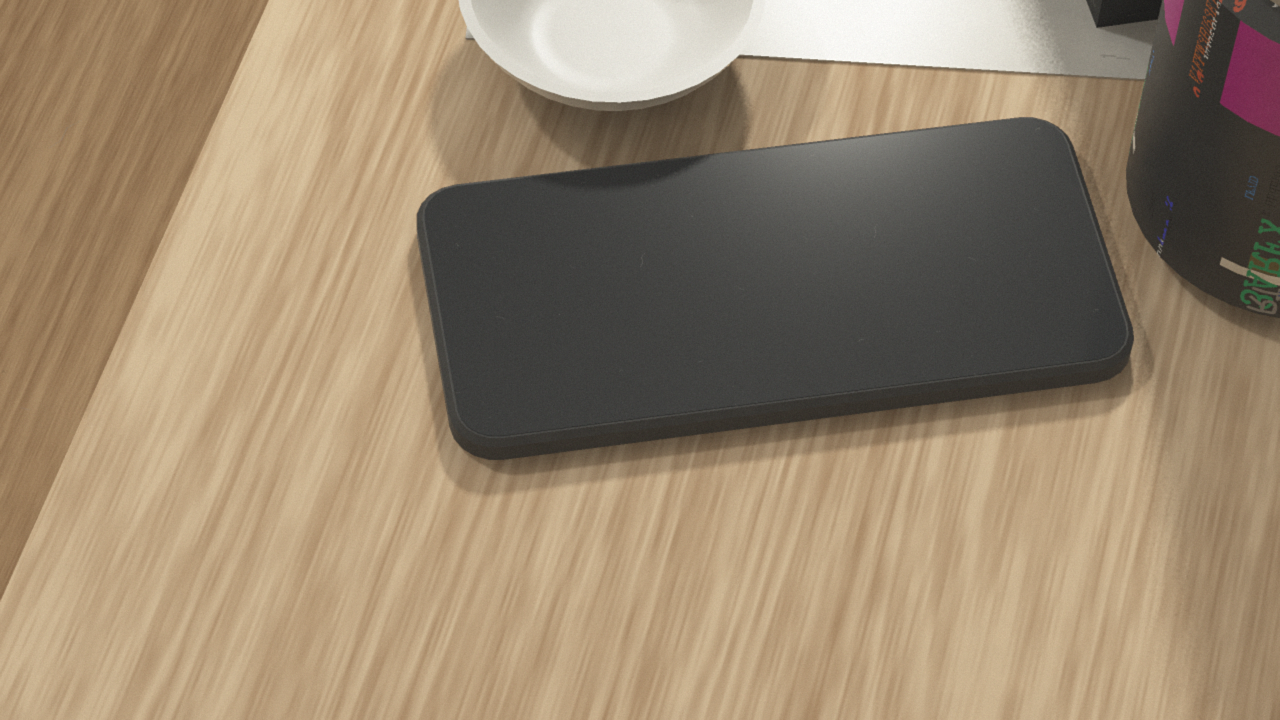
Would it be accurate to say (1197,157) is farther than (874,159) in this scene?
No

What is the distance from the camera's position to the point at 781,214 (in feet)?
2.569

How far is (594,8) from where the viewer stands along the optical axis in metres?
0.825

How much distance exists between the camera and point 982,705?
2.343 feet

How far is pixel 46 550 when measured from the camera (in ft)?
2.402

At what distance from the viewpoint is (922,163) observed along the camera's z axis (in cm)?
79.3

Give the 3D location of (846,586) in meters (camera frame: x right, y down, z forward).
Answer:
(0.046, 0.050, 0.731)

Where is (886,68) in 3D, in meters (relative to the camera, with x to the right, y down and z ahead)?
(0.061, -0.072, 0.822)

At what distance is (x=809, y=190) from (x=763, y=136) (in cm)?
2.7

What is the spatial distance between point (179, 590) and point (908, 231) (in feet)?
0.628

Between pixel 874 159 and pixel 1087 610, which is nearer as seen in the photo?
pixel 1087 610

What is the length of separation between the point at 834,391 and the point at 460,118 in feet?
0.407

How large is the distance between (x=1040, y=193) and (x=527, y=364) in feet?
0.434

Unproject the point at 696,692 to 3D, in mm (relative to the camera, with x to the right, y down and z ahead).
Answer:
(12, 72, 714)

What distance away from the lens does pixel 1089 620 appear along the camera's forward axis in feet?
2.387

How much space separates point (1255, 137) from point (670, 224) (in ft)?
0.459

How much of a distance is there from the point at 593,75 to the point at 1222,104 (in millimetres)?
164

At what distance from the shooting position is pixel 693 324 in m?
0.763

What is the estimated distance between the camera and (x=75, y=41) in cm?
179.5

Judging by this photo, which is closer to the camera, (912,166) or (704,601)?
(704,601)

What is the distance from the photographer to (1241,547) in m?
0.740
